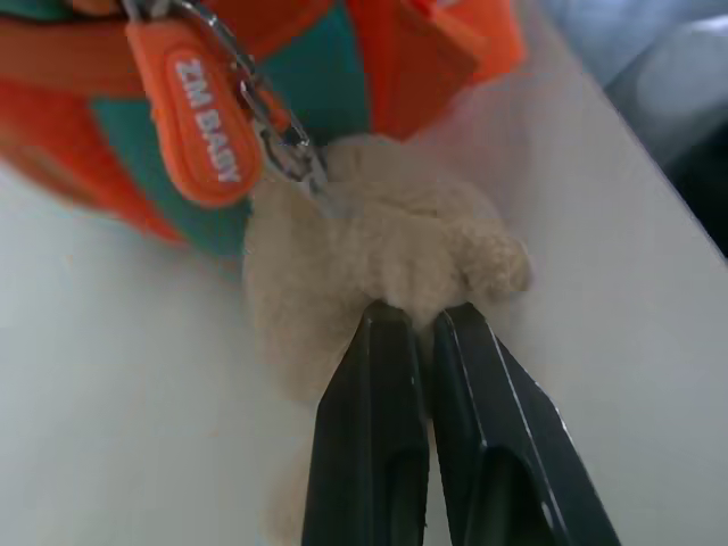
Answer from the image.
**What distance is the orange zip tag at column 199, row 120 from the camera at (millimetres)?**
It's roughly 64 mm from the lens.

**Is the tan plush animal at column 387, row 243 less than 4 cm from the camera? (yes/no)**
No

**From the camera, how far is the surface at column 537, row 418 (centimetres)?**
It's roughly 6.2 cm from the lens.

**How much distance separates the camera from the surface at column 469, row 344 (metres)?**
Around 0.072 m.

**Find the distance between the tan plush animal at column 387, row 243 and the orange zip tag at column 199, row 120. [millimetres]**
Somewhere around 41 mm.

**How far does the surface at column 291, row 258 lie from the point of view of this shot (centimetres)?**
I'd say 9.8 cm.

